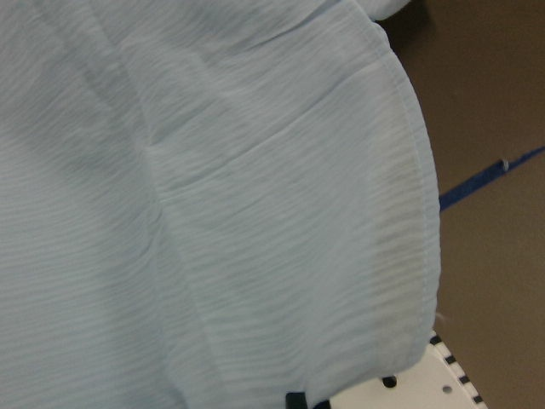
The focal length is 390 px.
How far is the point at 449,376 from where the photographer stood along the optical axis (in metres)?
0.289

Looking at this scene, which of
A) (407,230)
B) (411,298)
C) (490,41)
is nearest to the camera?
(407,230)

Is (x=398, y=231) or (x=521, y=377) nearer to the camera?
(x=398, y=231)

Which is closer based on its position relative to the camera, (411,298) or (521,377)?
(411,298)

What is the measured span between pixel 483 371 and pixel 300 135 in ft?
0.728

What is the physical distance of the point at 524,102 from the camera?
0.821 ft

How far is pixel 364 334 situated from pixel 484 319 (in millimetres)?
129

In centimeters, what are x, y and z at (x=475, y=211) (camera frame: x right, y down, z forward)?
(13.7, 0.6, 26.6)

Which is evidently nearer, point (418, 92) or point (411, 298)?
point (411, 298)

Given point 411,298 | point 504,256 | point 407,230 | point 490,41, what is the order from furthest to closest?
1. point 504,256
2. point 490,41
3. point 411,298
4. point 407,230

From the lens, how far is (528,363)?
0.921 feet

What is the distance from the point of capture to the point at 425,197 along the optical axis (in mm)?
210

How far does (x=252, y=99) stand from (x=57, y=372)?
18.9cm

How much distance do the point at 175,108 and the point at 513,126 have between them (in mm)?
215

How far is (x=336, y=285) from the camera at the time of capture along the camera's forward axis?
20.4 centimetres

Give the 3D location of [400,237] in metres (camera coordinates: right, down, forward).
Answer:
(0.057, 0.015, 0.177)

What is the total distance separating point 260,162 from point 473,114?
5.75 inches

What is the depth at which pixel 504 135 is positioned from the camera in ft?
0.839

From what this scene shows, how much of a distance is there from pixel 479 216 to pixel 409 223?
0.377 ft

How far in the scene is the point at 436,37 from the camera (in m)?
0.251

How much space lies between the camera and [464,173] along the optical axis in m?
0.263

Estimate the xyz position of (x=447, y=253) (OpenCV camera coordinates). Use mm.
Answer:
(121, 35, 275)

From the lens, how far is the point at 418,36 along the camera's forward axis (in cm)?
25.2
